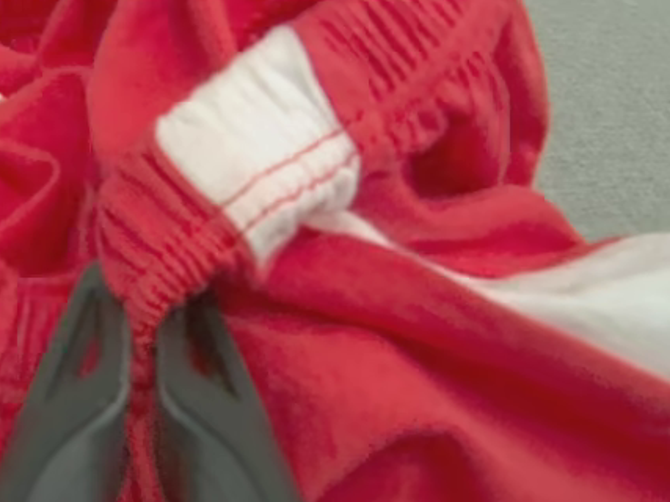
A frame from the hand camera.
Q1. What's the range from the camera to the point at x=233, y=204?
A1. 9.2 centimeters

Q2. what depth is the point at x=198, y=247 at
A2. 9.1 centimeters

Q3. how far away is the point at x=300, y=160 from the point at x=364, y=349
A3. 2.4 centimeters

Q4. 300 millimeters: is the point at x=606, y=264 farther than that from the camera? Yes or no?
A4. no

